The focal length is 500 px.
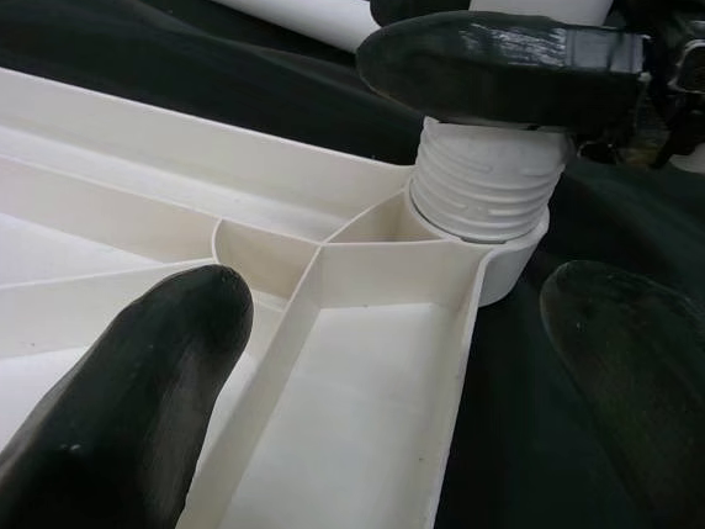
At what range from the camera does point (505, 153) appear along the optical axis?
0.503ft

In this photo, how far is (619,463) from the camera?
0.08 meters

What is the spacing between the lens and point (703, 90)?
4.37 inches

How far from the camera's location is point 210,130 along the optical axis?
25.2cm

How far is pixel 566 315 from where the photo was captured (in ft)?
0.30

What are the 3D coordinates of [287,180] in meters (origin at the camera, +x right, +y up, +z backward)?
(-0.032, 0.041, -0.245)

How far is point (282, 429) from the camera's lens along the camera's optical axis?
16.6 centimetres

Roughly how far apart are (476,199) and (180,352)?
0.13m

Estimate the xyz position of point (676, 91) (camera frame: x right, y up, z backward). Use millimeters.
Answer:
(75, 40, -114)

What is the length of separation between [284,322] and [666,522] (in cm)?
12.3

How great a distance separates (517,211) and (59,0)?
1.485 ft

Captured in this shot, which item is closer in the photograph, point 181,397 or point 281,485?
point 181,397

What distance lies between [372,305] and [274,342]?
46 mm

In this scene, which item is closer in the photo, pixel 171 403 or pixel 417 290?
pixel 171 403

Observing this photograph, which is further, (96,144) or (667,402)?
(96,144)

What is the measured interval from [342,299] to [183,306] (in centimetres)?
11.9

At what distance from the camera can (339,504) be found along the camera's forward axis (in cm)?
15.4

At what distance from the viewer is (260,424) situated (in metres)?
0.16

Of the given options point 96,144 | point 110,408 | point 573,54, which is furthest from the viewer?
point 96,144

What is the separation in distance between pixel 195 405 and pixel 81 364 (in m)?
0.02

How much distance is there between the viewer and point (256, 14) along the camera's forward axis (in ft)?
1.45

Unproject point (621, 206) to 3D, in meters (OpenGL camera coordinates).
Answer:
(0.165, 0.036, -0.304)

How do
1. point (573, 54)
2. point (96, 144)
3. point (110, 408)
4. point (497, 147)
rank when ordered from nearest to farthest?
point (110, 408) < point (573, 54) < point (497, 147) < point (96, 144)
